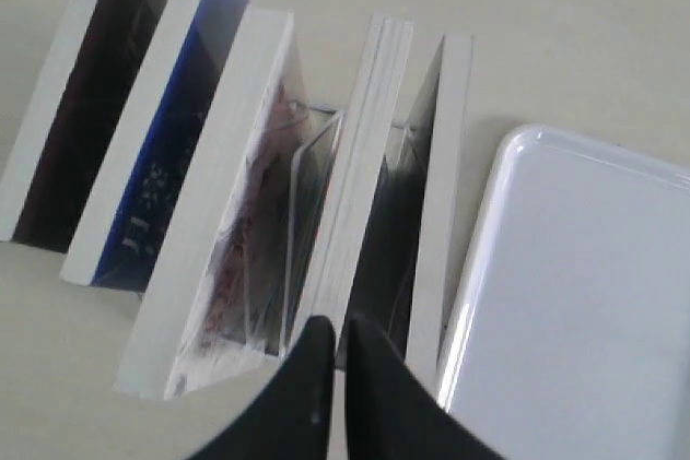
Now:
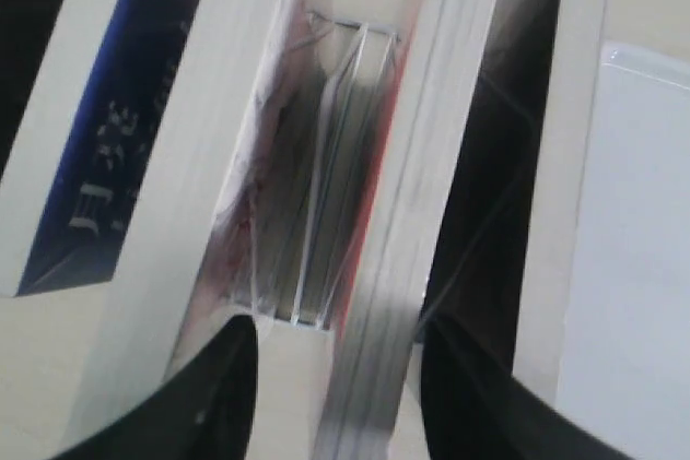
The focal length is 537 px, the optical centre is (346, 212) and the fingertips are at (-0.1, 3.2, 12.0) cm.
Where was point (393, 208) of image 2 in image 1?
[332, 229]
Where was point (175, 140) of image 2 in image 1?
[195, 182]
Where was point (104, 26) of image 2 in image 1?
[153, 114]
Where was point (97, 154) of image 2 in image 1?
[142, 197]
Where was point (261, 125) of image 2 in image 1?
[250, 178]
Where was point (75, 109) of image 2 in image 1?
[132, 166]
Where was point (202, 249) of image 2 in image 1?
[210, 252]
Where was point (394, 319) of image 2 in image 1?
[329, 314]
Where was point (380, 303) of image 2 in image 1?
[320, 301]
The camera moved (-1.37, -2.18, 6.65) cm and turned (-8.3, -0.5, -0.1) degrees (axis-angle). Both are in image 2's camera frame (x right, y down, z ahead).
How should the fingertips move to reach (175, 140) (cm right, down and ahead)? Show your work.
Match in image 1: (195, 182)
Lens distortion: small
With the camera's turn undone = (195, 182) rotated by (8.3, 0.5, 0.1) degrees = (197, 103)
Disparity in y = 103 - 140 = -37 px
Pixels from centre = 103 - 212 = -109 px
Depth = (focal length * move down - pixels from centre * move ahead) / disparity = (537 * (-2.18) - (-109) * 6.65) / (-37) = (-1170.66 - (-724.85)) / (-37) = -445.81 / (-37) = 12.0 cm
Right of the camera = (x - centre x) * depth / focal length = (175 - 346) * 12.0 / 537 = -3.8 cm
Down from the camera = (y - centre y) * depth / focal length = (140 - 212) * 12.0 / 537 = -1.6 cm
Offset = (right, down, depth) - fingertips = (-3.8, -1.6, 12.0) - (-0.1, 3.2, 12.0) = (-3.7, -4.8, 0.0) cm
Is that point where the fingertips would close? no
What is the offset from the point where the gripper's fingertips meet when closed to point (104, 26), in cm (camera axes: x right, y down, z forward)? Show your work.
Match in image 1: (153, 114)
Lens distortion: small
With the camera's turn undone = (153, 114) rotated by (8.3, 0.5, 0.1) degrees = (151, 31)
Disparity in x = 151 - 104 = 47 px
Pixels from centre = 151 - 346 = -195 px
Depth = (focal length * move right - pixels from centre * move ahead) / disparity = (537 * (-1.37) - (-195) * 6.65) / 47 = (-735.69 - (-1296.75)) / 47 = 561.06 / 47 = 11.9 cm
Right of the camera = (x - centre x) * depth / focal length = (104 - 346) * 11.9 / 537 = -5.4 cm
Down from the camera = (y - centre y) * depth / focal length = (26 - 212) * 11.9 / 537 = -4.1 cm
Offset = (right, down, depth) - fingertips = (-5.4, -4.1, 11.9) - (-0.1, 3.2, 12.0) = (-5.3, -7.3, -0.1) cm
Is that point where the fingertips would close? no
